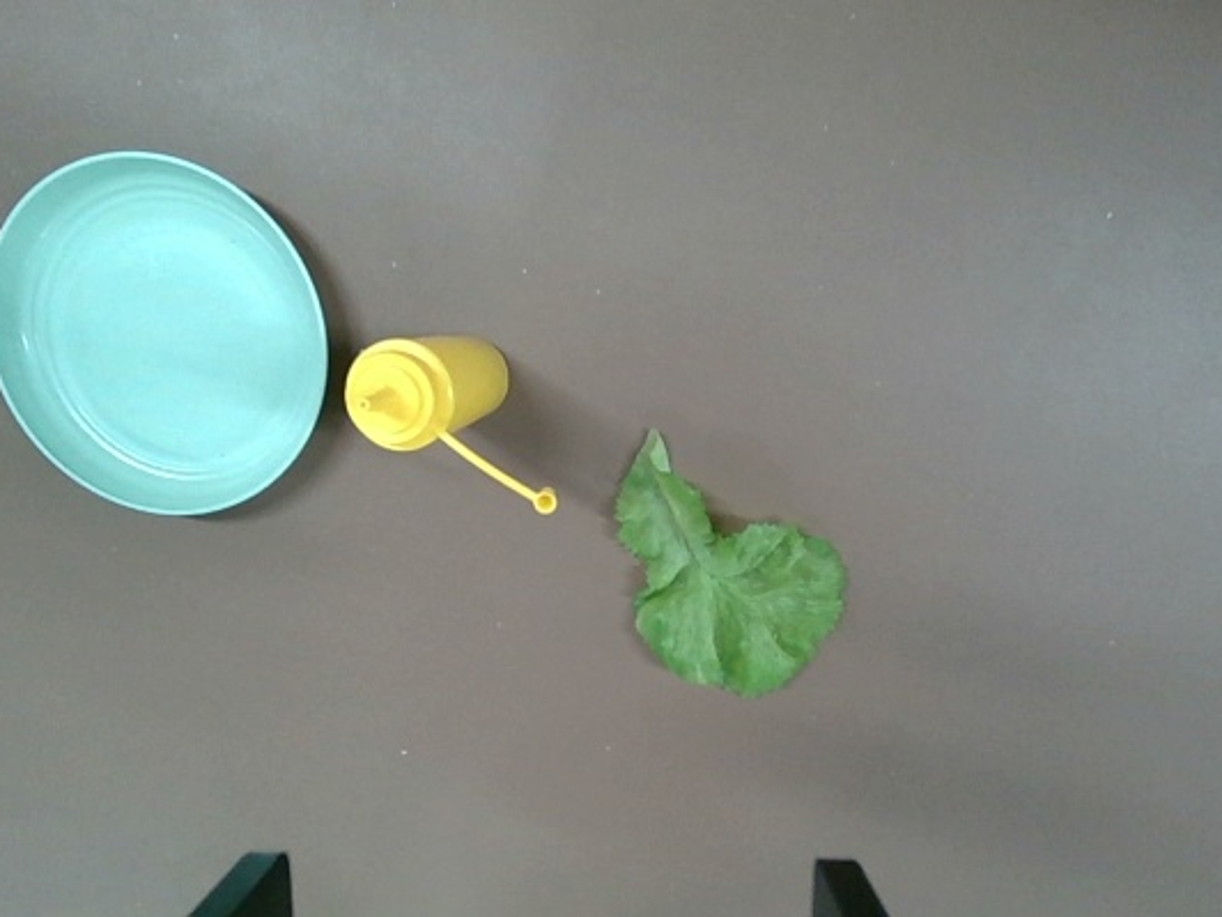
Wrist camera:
> Using screen coordinates where y increases downward, is the dy needed to move a cursor from the yellow squeeze bottle seen at (x=421, y=389) to the green lettuce leaf positive or negative?
positive
> In a Cartesian frame with y pointing up over the image, would subtracting the y of the yellow squeeze bottle seen at (x=421, y=389) from the y of the green lettuce leaf give a negative or positive number?
negative
> In a pixel editor, which arrow, right or left, would you hold to drag a marker placed on the yellow squeeze bottle seen at (x=421, y=389) over to the green lettuce leaf?
right
> If the yellow squeeze bottle seen at (x=421, y=389) is handed over to where the green lettuce leaf sits, which way does it travel in the image, right or left?
right
